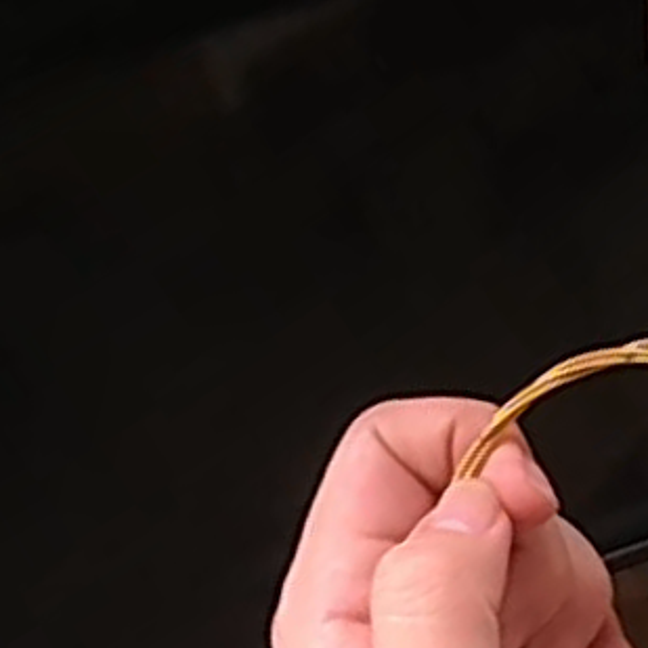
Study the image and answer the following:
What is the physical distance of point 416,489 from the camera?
240mm

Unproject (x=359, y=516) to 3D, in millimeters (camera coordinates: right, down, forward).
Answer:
(7, 35, 236)

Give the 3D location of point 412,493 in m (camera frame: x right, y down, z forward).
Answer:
(0.016, 0.031, 0.239)

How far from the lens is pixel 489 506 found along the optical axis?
229mm

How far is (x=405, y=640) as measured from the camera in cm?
20.9

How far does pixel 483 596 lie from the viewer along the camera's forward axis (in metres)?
0.212

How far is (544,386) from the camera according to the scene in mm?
231

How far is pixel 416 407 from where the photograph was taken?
24.4 centimetres

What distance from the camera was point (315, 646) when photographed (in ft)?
0.739

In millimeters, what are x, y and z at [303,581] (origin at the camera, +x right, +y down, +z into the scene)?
(-4, 46, 233)

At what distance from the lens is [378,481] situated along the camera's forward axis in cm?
23.9

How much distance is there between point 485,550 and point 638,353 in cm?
4.5

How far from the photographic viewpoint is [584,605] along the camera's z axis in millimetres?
250
